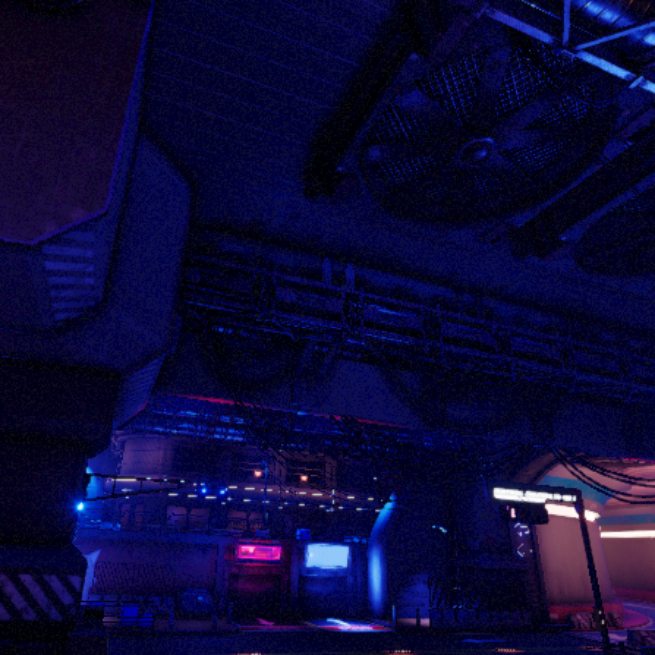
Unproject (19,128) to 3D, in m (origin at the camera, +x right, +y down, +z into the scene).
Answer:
(-4.02, -2.59, 5.81)

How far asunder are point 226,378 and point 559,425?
13.7 m

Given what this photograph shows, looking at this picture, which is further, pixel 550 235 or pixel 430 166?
pixel 550 235

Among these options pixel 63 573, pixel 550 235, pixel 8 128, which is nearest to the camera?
pixel 8 128

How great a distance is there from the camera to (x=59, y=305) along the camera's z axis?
7.09 metres

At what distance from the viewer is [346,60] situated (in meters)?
9.23

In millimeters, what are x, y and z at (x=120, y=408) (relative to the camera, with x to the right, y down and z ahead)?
(-5547, 2160, 11854)

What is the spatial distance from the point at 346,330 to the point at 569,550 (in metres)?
36.5

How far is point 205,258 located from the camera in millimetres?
11351

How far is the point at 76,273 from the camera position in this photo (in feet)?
22.0

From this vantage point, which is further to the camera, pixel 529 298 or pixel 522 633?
pixel 522 633

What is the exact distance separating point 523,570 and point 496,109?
3427 centimetres

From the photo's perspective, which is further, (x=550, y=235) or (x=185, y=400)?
(x=185, y=400)

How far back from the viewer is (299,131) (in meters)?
10.6

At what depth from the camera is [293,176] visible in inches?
467

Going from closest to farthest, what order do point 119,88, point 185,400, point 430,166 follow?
1. point 119,88
2. point 430,166
3. point 185,400

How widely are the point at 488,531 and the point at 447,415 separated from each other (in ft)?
71.8

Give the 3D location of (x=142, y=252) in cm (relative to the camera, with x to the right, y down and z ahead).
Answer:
(-393, -157, 960)

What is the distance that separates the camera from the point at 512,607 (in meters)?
32.7

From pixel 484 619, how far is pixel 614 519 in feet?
162

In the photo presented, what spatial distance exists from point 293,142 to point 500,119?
14.0 ft

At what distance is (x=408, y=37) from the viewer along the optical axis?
7969 millimetres

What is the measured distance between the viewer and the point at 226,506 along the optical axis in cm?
3720
